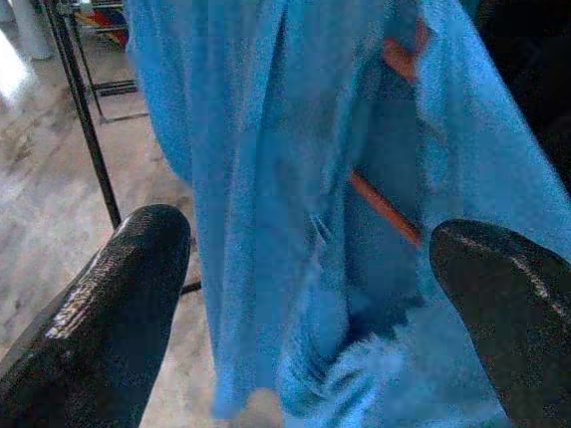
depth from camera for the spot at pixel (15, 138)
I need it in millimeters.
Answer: 1036mm
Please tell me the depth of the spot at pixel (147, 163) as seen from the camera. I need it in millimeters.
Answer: 1024mm
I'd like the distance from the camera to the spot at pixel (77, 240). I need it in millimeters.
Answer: 884mm
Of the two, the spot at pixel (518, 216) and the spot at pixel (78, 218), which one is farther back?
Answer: the spot at pixel (78, 218)
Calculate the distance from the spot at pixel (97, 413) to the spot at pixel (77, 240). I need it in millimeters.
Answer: 923mm
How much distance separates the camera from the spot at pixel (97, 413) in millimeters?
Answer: 62mm
